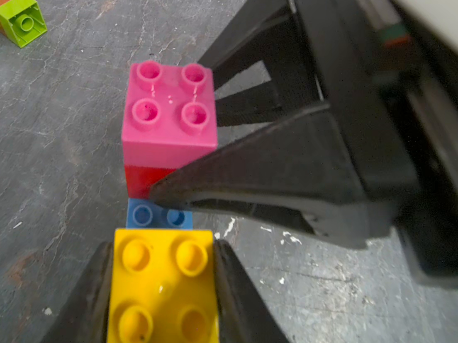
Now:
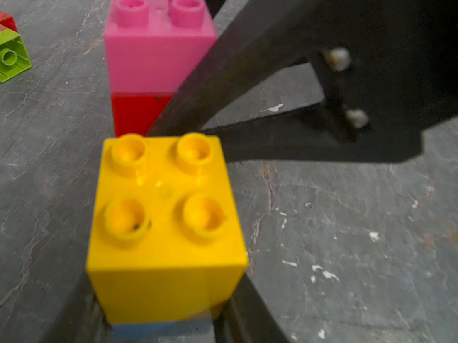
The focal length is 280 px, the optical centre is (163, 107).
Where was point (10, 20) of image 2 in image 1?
out of view
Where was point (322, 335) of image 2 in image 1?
[281, 282]
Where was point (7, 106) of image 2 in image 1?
[29, 73]
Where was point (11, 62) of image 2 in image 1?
[28, 28]
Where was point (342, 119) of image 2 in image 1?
moved
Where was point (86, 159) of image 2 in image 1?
[104, 132]
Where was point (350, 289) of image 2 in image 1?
[309, 251]
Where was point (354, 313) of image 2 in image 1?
[308, 268]
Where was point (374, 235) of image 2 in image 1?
hidden
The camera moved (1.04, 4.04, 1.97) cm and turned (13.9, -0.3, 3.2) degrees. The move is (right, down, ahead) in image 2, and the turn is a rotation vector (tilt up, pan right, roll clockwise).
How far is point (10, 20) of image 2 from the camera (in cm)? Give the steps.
In image 1: out of view, so can't triangulate
Depth ≈ 27.6 cm
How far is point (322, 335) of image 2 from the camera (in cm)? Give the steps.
In image 1: (281, 282)
Lens distortion: small, but non-square pixels can throw off triangulation
Depth ≈ 12.5 cm
